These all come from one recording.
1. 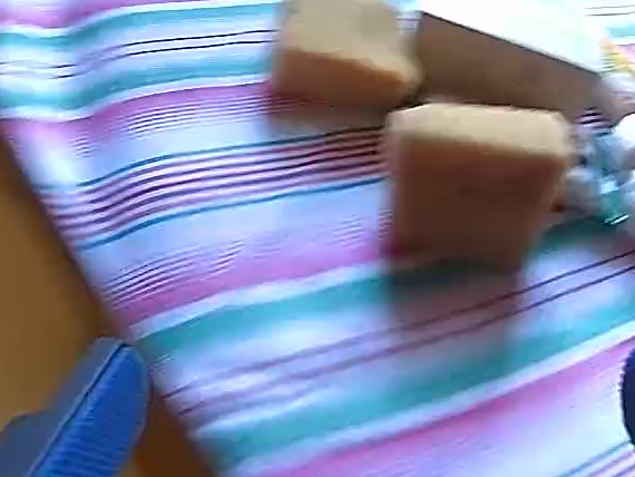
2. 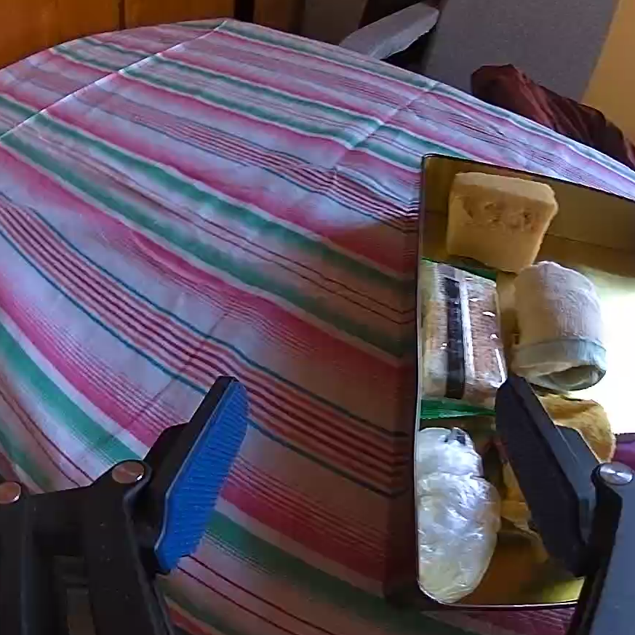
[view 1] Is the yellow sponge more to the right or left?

right

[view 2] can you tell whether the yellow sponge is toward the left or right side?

right

